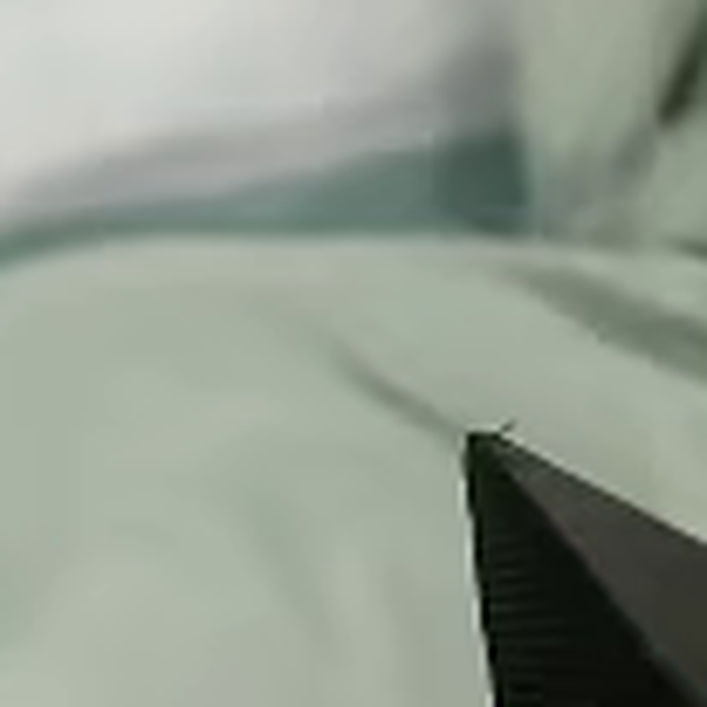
Prompt: Estimate the camera's range to the point at (51, 195). Answer in a sentence.
Response: I'd estimate 0.288 metres.

Prompt: How much farther from the viewer is the point at (3, 202) than the point at (566, 634)? Tell me briefly.
Response: Around 0.184 metres, I think.

Prompt: Roughly how far is the point at (17, 154) from the point at (92, 78) in the actual scene? Tell me briefly.
Response: ~0.019 metres

Prompt: Along the camera's depth axis, how much farther is the point at (161, 51) than the point at (593, 552)? Answer in a sentence.
Response: The point at (161, 51) sits 0.188 metres further back.

Prompt: Work out how far the point at (3, 202) is from the point at (566, 634). Answer in a sentence.
Response: It's about 0.203 metres.

Prompt: Quick sanity check: the point at (92, 78) more than 0.13 metres out from the camera? True or false?
Response: True.

